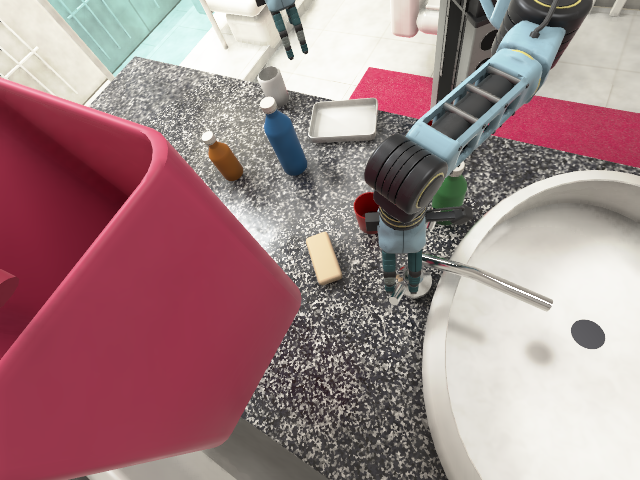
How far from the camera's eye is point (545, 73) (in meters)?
0.398

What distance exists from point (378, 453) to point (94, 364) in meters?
0.552

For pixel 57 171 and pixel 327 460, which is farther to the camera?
pixel 327 460

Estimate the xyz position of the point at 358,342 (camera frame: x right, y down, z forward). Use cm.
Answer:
(7.7, 20.5, 68.4)

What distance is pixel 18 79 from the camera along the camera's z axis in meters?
2.345

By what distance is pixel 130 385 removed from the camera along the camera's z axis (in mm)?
227

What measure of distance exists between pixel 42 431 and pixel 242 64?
8.508ft

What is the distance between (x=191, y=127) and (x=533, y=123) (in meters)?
1.654

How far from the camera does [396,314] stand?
691 millimetres

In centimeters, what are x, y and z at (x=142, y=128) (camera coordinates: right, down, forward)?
(-10.8, -6.8, 20.7)

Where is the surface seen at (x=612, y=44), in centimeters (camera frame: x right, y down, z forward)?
(160.3, -107.1, 187.0)

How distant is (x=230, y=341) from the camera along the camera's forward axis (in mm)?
321

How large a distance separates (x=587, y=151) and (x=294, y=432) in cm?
181.0

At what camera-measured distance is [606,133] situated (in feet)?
5.351

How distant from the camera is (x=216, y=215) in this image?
246 millimetres

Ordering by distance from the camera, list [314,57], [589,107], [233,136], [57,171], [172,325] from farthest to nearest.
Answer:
[314,57] > [589,107] > [233,136] > [57,171] > [172,325]

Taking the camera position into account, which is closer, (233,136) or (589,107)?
(233,136)

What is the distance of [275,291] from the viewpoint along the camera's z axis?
14.41 inches

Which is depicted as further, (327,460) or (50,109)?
(327,460)

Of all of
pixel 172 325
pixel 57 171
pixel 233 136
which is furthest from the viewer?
pixel 233 136

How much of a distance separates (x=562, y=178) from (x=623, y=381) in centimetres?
35.2

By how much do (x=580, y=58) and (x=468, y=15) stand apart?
147.9cm

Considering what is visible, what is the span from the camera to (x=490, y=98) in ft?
1.252
